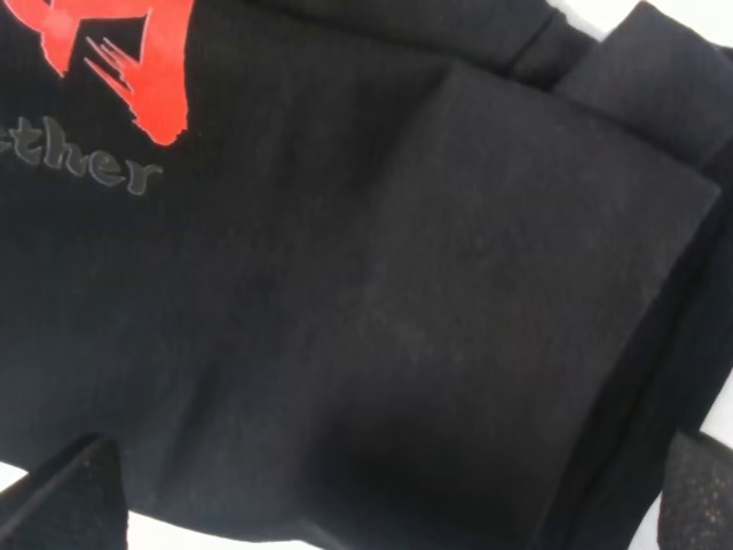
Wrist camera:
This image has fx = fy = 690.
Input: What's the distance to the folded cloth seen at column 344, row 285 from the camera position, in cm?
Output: 16.3 cm
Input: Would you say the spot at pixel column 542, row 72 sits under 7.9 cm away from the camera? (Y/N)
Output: N
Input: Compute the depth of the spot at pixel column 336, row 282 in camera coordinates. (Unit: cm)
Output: 16.4 cm
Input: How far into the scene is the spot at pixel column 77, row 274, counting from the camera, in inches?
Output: 6.9 in
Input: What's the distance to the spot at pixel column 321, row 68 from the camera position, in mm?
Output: 157 mm
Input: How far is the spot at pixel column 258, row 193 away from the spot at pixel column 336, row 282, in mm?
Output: 29 mm
